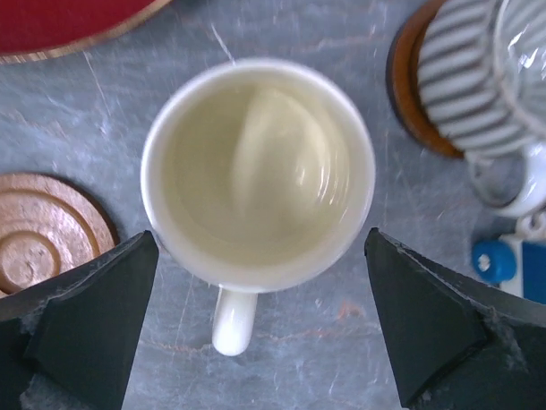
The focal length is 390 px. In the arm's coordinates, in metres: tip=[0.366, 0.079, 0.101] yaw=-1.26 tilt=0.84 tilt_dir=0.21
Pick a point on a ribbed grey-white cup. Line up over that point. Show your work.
Ribbed grey-white cup: pixel (531, 73)
Where the gripper would land: (247, 218)
Error right in the image ≈ 0.177 m
Error up in the image ≈ 0.088 m
Image right, in the arm's axes = (cos(yaw), sin(yaw)) = (cos(-1.26), sin(-1.26)) = (0.306, -0.952)
Image up, in the arm's axes = (-sin(yaw), cos(yaw)) = (0.952, 0.306)
Move = error right · image right + error up · image up = 0.177 · (0.306, -0.952) + 0.088 · (0.952, 0.306) = (0.138, -0.142) m
Goal = tip + move = (0.366, 0.079) + (0.138, -0.142) = (0.504, -0.063) m
Length of the move = √(0.138² + (-0.142)²) = 0.198 m
Lined up before the move (within 0.02 m)? 0.198 ≥ 0.02, so no
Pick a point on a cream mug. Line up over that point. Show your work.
Cream mug: pixel (257, 167)
Where the gripper would land: (247, 218)
Error right in the image ≈ 0.005 m
Error up in the image ≈ 0.030 m
Image right, in the arm's axes = (cos(yaw), sin(yaw)) = (cos(-1.26), sin(-1.26)) = (0.306, -0.952)
Image up, in the arm's axes = (-sin(yaw), cos(yaw)) = (0.952, 0.306)
Move = error right · image right + error up · image up = 0.005 · (0.306, -0.952) + 0.030 · (0.952, 0.306) = (0.030, 0.004) m
Goal = tip + move = (0.366, 0.079) + (0.030, 0.004) = (0.396, 0.083) m
Length of the move = √(0.030² + 0.004²) = 0.030 m
Lined up before the move (within 0.02 m)? 0.030 ≥ 0.02, so no
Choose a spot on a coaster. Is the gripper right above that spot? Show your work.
Coaster: pixel (20, 228)
Where the gripper would land: (247, 218)
Error right in the image ≈ -0.133 m
Error up in the image ≈ -0.006 m
Image right, in the arm's axes = (cos(yaw), sin(yaw)) = (cos(-1.26), sin(-1.26)) = (0.306, -0.952)
Image up, in the arm's axes = (-sin(yaw), cos(yaw)) = (0.952, 0.306)
Move = error right · image right + error up · image up = -0.133 · (0.306, -0.952) + (-0.006) · (0.952, 0.306) = (-0.046, 0.125) m
Goal = tip + move = (0.366, 0.079) + (-0.046, 0.125) = (0.320, 0.204) m
Length of the move = √((-0.046)² + 0.125²) = 0.133 m
Lined up (within 0.02 m)? 0.133 ≥ 0.02, so no
